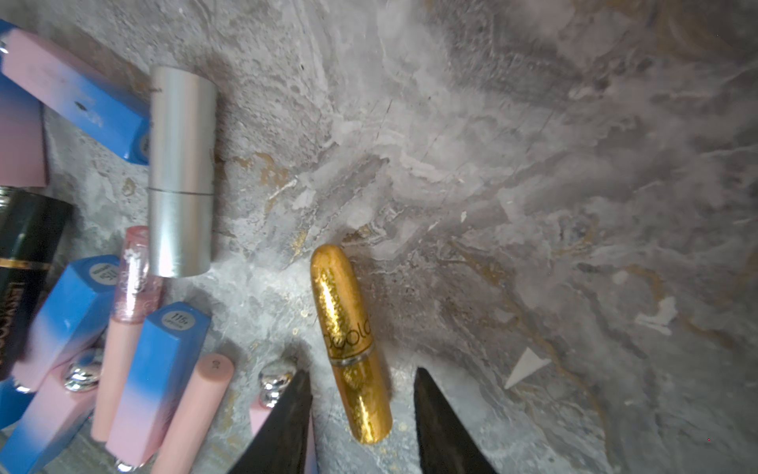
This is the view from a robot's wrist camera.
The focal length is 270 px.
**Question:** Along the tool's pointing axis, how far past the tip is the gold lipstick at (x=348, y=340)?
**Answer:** 0.008 m

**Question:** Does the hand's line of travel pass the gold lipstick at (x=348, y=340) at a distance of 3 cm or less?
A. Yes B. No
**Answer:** A.

